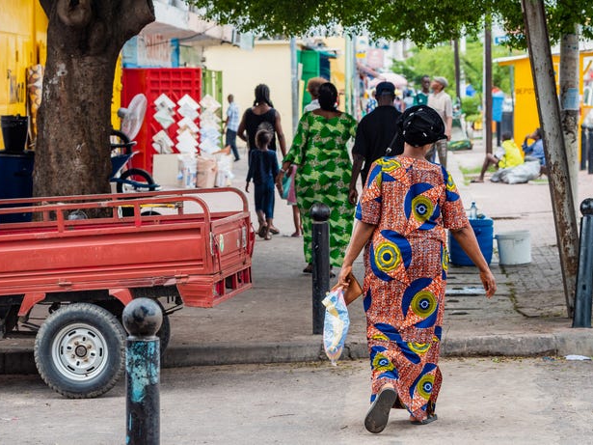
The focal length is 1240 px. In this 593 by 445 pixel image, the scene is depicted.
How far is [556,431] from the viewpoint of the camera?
20.6 feet

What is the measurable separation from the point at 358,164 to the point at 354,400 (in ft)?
14.2

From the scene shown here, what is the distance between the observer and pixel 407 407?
20.8 feet

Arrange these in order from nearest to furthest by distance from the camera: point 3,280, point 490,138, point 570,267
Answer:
1. point 3,280
2. point 570,267
3. point 490,138

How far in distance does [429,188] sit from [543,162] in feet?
64.6

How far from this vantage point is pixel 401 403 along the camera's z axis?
641 cm

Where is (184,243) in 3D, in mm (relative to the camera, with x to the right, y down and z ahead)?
(-657, 125, 7282)

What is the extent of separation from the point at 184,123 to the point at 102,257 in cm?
1741

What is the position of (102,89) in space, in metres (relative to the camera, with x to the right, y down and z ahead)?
(-1.64, -1.12, 10.46)

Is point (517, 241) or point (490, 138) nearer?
point (517, 241)

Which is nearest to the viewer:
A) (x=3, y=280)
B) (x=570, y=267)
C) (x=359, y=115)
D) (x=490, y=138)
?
(x=3, y=280)

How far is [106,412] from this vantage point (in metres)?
7.00

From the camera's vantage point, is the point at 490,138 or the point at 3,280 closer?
the point at 3,280

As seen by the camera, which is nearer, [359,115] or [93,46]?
[93,46]

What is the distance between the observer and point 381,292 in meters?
6.37

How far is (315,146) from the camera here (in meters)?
11.3

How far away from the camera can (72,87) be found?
10336mm

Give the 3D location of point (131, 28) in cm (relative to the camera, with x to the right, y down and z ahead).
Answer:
(-137, -161, 1032)

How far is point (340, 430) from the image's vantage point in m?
6.43

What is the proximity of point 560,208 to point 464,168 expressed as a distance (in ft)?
68.0

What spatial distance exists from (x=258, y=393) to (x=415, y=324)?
1.49 m

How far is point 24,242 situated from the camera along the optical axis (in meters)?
7.36

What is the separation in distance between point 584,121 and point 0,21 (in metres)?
21.8
